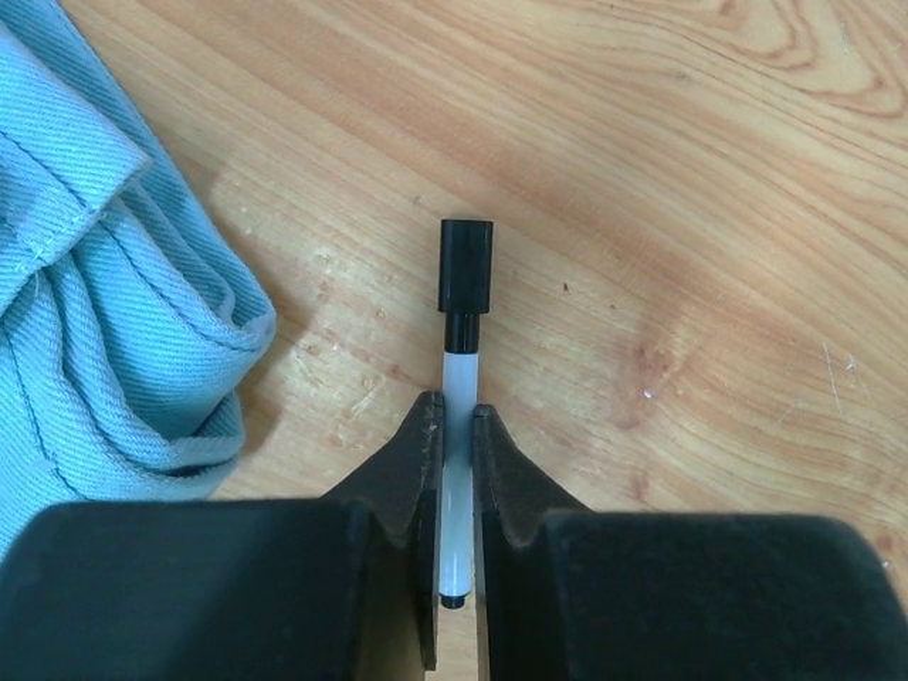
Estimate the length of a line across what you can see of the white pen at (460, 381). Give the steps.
Physical size ≈ 10.2 cm
Opposite edges: (451, 608), (467, 221)
Size in the image = √((467 − 451)² + (608 − 221)²) = 387 px
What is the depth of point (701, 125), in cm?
14.6
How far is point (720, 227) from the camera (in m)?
0.150
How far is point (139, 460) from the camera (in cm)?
10.7
